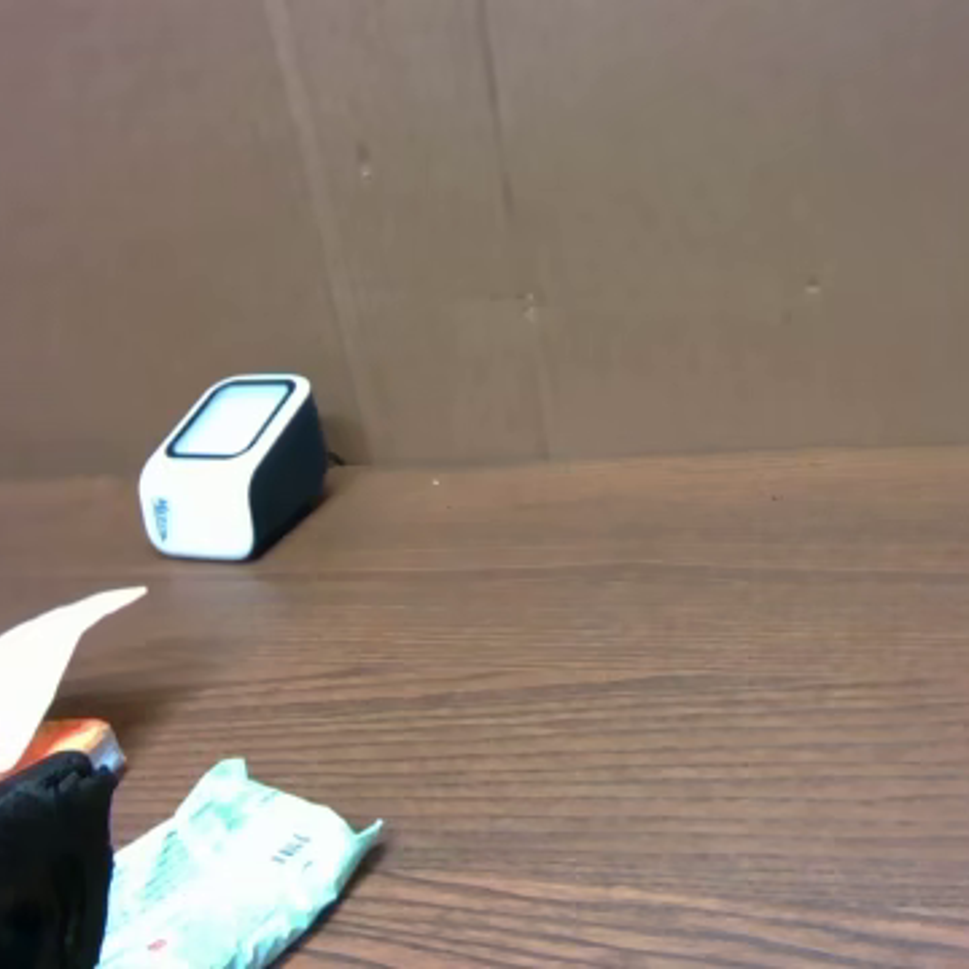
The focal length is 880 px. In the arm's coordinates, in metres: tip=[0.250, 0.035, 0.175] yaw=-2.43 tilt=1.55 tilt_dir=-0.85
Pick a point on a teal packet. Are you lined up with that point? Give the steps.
Teal packet: pixel (227, 878)
Where the gripper would land if lowered vertically: below the image
Gap right in the image ≈ -0.143 m
Gap up in the image ≈ 0.143 m
Image right, in the arm's axes = (cos(yaw), sin(yaw)) = (cos(-2.43), sin(-2.43)) = (-0.757, -0.653)
Image up, in the arm's axes = (-sin(yaw), cos(yaw)) = (0.653, -0.757)
Move = gap right * image right + gap up * image up = -0.143 * (-0.757, -0.653) + 0.143 * (0.653, -0.757) = (0.202, -0.015) m
Target = tip + move = (0.250, 0.035) + (0.202, -0.015) = (0.452, 0.020) m
Length of the move = sqrt(0.202^2 + (-0.015)^2) = 0.203 m
Lined up (within 0.02 m)? 0.203 >= 0.02, so no
